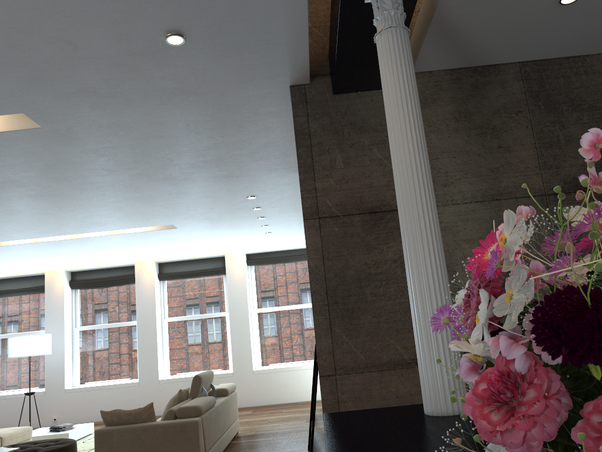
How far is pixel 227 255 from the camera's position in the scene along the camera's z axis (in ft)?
34.7

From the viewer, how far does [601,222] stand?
631mm

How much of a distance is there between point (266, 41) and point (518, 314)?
9.31 ft

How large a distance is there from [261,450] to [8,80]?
15.6ft

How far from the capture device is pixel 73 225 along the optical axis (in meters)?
6.97

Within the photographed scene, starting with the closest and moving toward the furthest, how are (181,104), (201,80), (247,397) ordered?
1. (201,80)
2. (181,104)
3. (247,397)

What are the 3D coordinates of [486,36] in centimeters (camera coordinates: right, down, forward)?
(116, -118, 327)

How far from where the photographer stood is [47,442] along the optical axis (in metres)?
6.01

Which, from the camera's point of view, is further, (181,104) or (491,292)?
(181,104)

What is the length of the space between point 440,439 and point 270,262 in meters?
9.19

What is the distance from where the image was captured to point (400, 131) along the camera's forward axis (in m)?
2.26

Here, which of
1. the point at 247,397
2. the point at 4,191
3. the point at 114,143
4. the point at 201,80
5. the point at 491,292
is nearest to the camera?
the point at 491,292

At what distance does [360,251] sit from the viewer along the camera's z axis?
134 inches

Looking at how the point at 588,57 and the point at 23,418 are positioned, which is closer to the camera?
the point at 588,57

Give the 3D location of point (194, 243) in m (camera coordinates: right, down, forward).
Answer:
(-1.85, 0.30, 9.09)

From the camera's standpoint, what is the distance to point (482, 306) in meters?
0.58

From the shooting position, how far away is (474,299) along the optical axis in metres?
0.63

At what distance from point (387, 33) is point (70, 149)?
3115mm

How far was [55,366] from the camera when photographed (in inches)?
403

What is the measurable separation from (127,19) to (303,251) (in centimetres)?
830

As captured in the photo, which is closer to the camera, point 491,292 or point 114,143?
point 491,292

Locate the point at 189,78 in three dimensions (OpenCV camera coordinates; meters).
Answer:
(-0.73, -0.97, 3.42)

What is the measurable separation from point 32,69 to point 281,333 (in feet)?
26.7
